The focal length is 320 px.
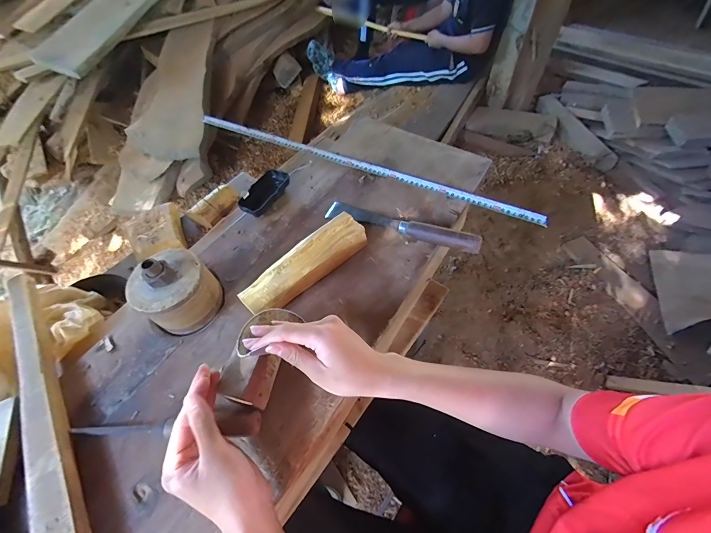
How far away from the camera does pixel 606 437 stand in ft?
1.024

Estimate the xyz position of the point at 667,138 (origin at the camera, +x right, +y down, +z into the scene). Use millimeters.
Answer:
(1395, -571, 1416)

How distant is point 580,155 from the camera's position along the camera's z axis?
5.232ft

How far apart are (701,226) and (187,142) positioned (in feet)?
7.433

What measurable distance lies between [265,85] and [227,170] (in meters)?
0.741

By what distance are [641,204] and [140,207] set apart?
228.6 centimetres

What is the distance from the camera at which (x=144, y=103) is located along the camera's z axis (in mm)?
1677

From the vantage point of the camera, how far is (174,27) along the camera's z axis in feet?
5.959

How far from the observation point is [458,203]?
565mm

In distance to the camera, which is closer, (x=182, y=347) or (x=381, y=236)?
(x=182, y=347)

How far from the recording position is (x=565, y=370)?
110.3 cm

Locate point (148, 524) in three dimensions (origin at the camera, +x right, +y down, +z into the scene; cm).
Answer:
(-22.6, 28.1, 34.5)

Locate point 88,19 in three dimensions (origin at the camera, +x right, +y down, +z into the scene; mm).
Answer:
(-1352, -1252, 1601)

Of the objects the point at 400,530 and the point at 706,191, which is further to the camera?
the point at 706,191

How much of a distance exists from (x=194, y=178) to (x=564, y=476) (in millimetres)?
1706

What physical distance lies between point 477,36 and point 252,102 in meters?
1.370

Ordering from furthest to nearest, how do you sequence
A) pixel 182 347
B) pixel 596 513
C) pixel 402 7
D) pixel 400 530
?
pixel 402 7 > pixel 400 530 > pixel 182 347 > pixel 596 513

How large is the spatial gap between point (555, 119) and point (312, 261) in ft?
5.884

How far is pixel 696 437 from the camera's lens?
0.245 m

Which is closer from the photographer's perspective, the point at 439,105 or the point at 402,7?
the point at 439,105

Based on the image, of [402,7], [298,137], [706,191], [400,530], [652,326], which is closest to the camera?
[400,530]

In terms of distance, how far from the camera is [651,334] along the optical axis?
1135 mm

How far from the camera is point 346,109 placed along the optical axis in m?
2.033
